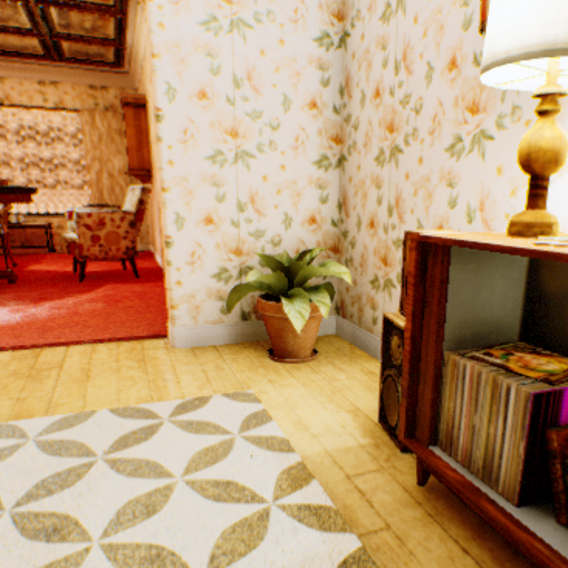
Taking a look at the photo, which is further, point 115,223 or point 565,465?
point 115,223

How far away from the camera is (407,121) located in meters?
2.97

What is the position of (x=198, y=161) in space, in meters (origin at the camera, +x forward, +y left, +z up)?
(3.62, 0.57, 0.82)

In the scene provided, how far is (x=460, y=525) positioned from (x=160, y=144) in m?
2.98

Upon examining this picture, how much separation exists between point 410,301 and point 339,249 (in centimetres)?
229

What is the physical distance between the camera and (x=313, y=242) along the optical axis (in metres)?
3.96

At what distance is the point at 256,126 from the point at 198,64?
0.52 meters

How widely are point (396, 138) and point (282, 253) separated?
1248 millimetres

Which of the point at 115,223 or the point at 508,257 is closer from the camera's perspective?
the point at 508,257

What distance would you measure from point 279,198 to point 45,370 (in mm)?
1987

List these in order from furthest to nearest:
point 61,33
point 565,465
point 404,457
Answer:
point 61,33 > point 404,457 > point 565,465

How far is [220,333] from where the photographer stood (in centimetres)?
384

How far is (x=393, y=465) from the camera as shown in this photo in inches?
79.1

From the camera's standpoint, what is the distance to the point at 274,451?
212cm

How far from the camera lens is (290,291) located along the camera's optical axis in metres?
3.35

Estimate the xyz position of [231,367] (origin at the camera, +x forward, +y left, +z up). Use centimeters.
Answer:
(331, 34, -57)

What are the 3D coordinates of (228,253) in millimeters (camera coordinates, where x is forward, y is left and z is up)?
(3774, 392, 206)

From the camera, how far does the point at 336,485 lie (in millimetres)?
1874

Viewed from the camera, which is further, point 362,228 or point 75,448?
point 362,228

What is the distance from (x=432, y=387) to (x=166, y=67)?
110 inches

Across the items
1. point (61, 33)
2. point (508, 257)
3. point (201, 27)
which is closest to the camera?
point (508, 257)

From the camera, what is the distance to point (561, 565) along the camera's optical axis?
3.63 ft

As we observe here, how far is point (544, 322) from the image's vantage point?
1.67 metres
